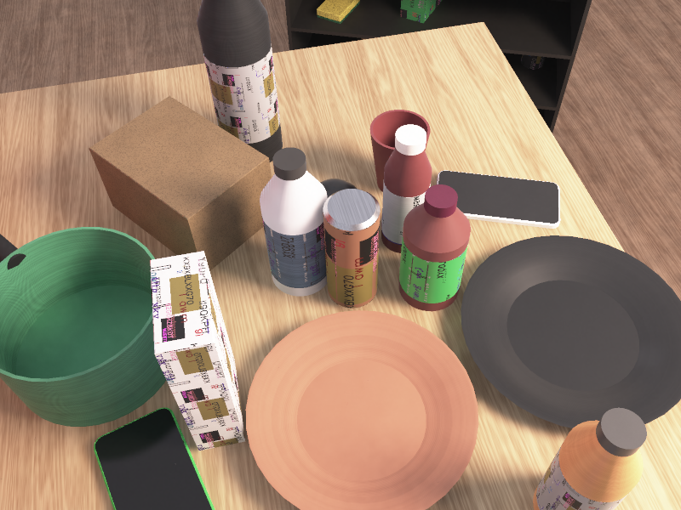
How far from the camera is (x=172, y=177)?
0.718 m

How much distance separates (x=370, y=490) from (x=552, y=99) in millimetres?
1518

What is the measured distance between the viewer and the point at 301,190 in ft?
2.080

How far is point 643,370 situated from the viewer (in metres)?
0.667

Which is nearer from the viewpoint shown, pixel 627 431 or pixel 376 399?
pixel 627 431

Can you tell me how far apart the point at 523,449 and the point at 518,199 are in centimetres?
30.4

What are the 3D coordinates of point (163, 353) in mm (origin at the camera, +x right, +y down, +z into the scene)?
(-127, 71, 494)

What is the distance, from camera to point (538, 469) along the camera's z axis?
0.616m

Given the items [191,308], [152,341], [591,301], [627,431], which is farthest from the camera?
[591,301]

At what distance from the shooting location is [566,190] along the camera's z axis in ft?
2.706

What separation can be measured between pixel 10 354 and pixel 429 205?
0.434 m

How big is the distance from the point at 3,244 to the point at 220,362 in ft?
0.942

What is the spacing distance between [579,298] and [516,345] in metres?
0.093

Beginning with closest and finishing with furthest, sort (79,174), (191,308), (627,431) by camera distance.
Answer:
(627,431), (191,308), (79,174)

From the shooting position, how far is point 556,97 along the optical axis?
6.136ft

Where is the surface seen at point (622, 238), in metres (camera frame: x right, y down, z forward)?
(0.818, -0.048, 1.995)

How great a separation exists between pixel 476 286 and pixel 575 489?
0.840 ft

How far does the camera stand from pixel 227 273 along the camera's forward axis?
75.8cm

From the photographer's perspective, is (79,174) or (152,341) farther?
(79,174)

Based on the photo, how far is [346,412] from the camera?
64.9 centimetres

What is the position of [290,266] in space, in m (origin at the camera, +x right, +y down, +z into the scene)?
(-0.050, 0.012, 0.696)

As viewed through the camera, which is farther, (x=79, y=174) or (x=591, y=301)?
(x=79, y=174)

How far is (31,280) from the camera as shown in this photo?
0.691m
